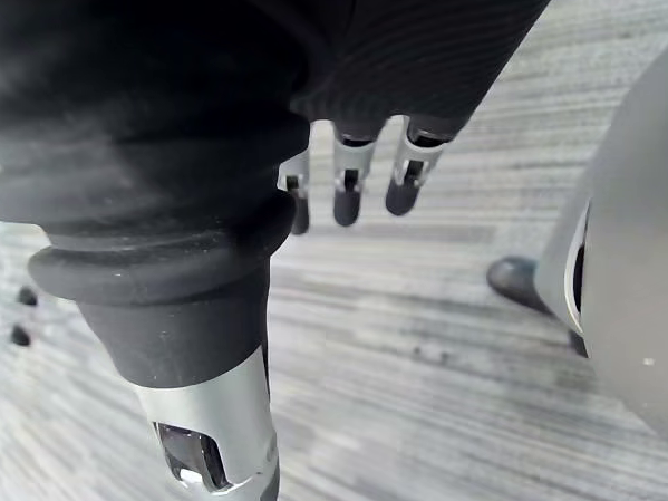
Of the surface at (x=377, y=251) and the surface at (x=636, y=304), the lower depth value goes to the surface at (x=636, y=304).
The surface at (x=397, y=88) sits 8 centimeters from the camera.
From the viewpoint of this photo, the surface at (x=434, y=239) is 65 centimeters away.
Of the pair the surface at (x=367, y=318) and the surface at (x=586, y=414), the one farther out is the surface at (x=367, y=318).
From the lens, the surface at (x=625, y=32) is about 54 centimeters away.
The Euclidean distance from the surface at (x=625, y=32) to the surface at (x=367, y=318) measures 62 centimeters.
